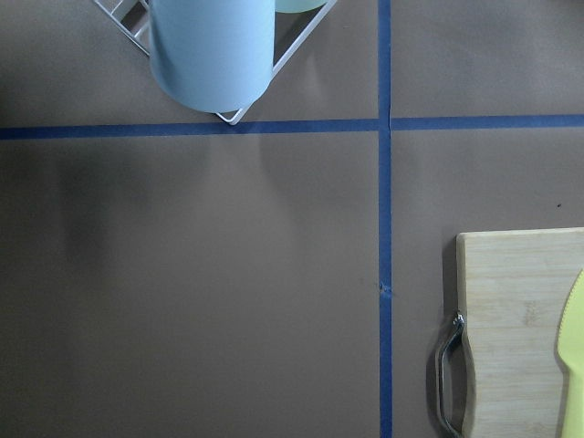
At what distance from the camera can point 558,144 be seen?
0.327 meters

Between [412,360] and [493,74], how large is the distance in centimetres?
23.2

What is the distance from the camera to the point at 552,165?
327 millimetres

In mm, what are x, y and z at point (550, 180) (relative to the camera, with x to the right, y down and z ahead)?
(200, -32, 327)

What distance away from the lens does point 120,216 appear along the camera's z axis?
1.121ft

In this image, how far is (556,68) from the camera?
32.6cm

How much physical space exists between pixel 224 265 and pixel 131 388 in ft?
0.409

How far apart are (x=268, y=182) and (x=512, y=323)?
0.696 feet

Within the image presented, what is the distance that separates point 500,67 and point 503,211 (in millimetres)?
112

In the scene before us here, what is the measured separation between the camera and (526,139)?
1.076 feet

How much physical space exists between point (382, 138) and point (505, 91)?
0.332ft

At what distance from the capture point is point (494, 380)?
316mm

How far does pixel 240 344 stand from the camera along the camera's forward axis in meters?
0.339

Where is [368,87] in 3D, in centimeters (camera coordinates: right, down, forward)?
(5.9, -10.5, 33.3)

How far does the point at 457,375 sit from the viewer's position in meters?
0.331

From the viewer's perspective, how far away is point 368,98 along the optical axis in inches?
13.11

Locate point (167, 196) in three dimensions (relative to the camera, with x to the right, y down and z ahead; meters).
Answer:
(-0.100, -0.020, 0.340)

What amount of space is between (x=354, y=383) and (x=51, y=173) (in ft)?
0.971
